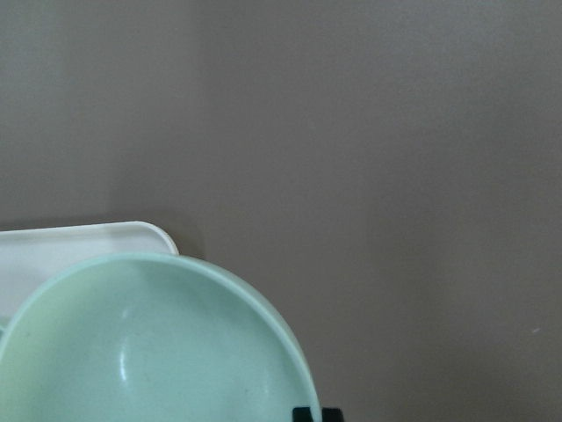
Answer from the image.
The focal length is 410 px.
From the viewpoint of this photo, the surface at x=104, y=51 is 12.9 inches away.
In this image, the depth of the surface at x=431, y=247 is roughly 10.4 inches.
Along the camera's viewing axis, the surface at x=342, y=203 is 11.0 inches out.
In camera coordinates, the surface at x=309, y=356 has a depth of 11.2 inches.
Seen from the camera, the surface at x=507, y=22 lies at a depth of 9.9 inches.
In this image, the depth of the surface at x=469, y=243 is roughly 10.1 inches.
